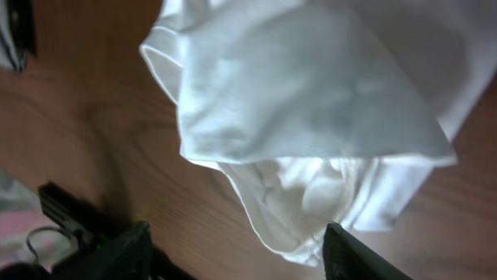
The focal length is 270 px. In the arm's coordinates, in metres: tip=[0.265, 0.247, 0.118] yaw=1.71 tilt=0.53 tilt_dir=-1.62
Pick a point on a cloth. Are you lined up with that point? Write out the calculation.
Cloth: at (310, 84)
Going straight down, the gripper lands at: (312, 157)
Offset right in the image ≈ 0.009 m
Offset up in the image ≈ 0.052 m
Image right, in the arm's axes = (cos(yaw), sin(yaw)) = (cos(1.71), sin(1.71)) = (-0.139, 0.990)
Image up, in the arm's axes = (-sin(yaw), cos(yaw)) = (-0.990, -0.139)
Move = offset right · image right + offset up · image up = 0.009 · (-0.139, 0.990) + 0.052 · (-0.990, -0.139) = (-0.053, 0.002) m
New position = tip + move = (0.265, 0.247) + (-0.053, 0.002) = (0.212, 0.249) m
Length of the move = √((-0.053)² + 0.002²) = 0.053 m
Lined up (within 0.02 m)? 0.053 ≥ 0.02, so no
